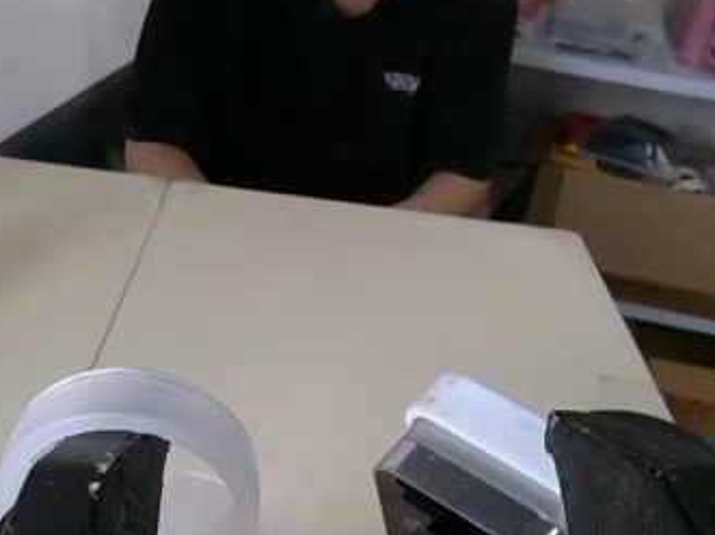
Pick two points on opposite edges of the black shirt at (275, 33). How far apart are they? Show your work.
Physical span ~ 44.8 cm
Endpoints: (148, 19), (509, 60)
Span in pixels = sqrt((509 - 148)**2 + (60 - 19)**2) = 363 px
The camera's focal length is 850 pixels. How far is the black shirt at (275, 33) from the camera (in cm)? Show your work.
Distance from the camera = focal length * physical span / span in pixels = 850 * 44.8 / 363 = 104.9 cm
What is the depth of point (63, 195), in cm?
76.7
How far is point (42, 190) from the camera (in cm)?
76.5
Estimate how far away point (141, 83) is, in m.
1.051
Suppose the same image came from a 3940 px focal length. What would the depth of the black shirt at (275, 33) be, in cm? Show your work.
Distance from the camera = focal length * physical span / span in pixels = 3940 * 44.8 / 363 = 486.3 cm
